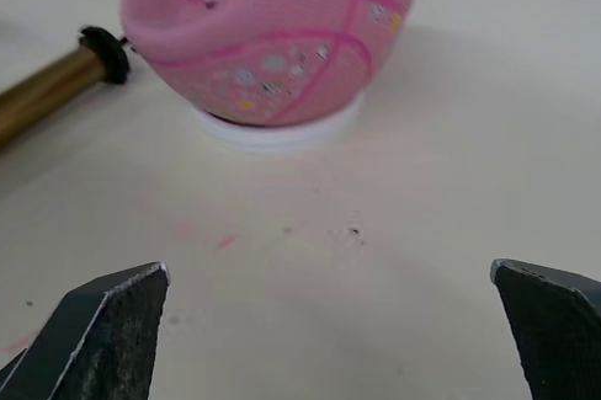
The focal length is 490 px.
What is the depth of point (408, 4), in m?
0.25
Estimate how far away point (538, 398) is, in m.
0.09
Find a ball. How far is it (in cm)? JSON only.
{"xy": [266, 40], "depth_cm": 22.5}
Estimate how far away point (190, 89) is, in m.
0.26
